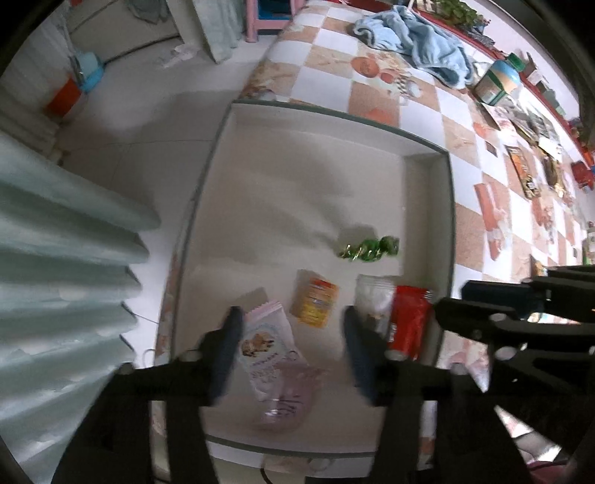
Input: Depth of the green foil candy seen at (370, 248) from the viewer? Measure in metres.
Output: Around 0.174 m.
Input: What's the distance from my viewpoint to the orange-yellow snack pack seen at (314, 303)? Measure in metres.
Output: Around 0.181 m.
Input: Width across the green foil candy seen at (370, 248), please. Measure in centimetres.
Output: Around 1.9 cm.
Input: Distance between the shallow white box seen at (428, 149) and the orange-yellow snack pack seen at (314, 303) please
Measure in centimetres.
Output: Around 18.0 cm.
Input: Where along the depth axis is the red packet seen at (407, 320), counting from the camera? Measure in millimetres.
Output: Around 169 mm.
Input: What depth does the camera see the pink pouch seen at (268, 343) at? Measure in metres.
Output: Around 0.159 m.
